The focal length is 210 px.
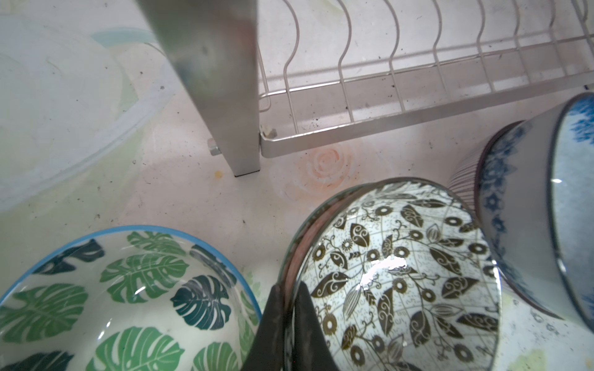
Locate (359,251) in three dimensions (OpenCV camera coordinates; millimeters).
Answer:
(44, 43, 131)

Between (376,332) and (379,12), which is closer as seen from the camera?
(376,332)

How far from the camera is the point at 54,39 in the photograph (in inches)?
6.25

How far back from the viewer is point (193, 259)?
0.122 m

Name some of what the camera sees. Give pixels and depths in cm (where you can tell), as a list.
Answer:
- clear plate [64,112]
- green-leaf bowl [128,305]: 12.8 cm

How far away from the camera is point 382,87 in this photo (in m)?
0.189

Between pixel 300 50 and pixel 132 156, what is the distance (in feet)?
0.516

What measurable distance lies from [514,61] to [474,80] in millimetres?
58

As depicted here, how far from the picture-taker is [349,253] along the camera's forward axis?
13.0 cm

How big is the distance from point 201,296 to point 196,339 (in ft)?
0.080

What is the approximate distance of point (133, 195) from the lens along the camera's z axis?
149 mm

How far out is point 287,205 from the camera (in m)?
0.162

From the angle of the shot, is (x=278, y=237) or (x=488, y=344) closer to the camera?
(x=488, y=344)

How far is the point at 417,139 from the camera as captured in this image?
18.7 centimetres

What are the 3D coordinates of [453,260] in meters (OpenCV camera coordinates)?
(0.091, 0.042, 0.115)

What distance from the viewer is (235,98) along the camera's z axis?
0.209 feet

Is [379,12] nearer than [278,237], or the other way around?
[278,237]

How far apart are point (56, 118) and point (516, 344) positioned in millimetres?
394
